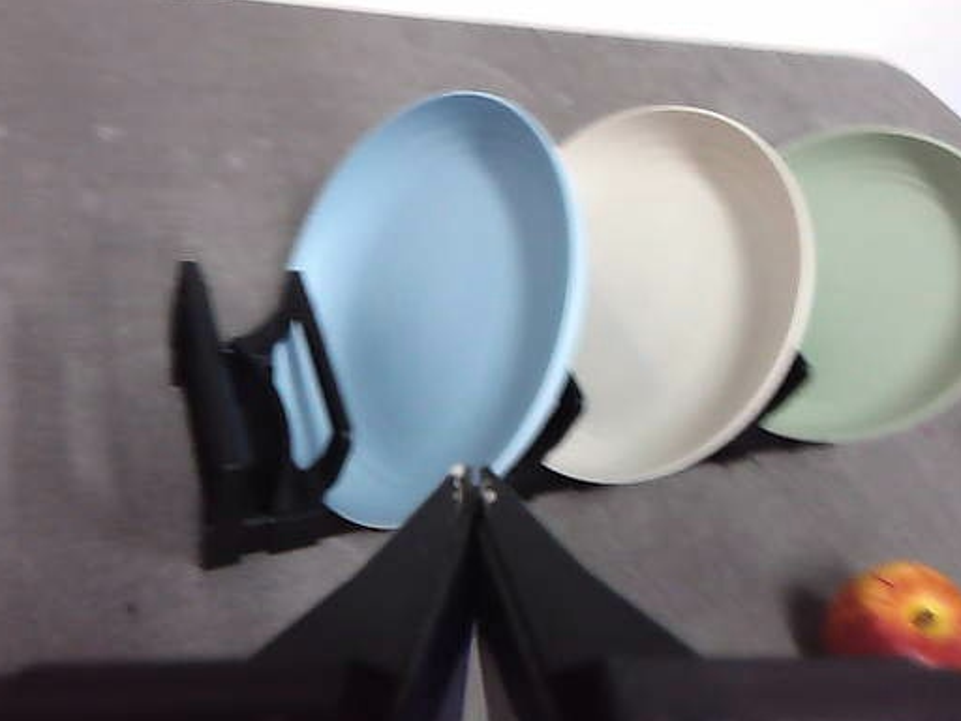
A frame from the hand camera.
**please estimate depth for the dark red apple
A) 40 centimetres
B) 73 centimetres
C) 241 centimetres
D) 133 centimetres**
A

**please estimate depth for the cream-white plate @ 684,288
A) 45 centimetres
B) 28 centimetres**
A

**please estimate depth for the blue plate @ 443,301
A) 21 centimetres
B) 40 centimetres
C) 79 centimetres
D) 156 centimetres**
B

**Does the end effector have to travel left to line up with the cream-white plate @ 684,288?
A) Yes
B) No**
B

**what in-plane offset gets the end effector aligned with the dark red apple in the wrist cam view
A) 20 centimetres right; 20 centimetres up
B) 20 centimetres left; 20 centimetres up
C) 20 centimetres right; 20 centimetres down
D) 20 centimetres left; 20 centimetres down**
C

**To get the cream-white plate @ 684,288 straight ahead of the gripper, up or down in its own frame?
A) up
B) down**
B

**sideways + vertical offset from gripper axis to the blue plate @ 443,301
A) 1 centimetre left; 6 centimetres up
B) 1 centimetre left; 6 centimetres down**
B

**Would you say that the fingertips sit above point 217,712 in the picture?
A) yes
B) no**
A

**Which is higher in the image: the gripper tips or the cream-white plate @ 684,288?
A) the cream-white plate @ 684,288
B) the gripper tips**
A

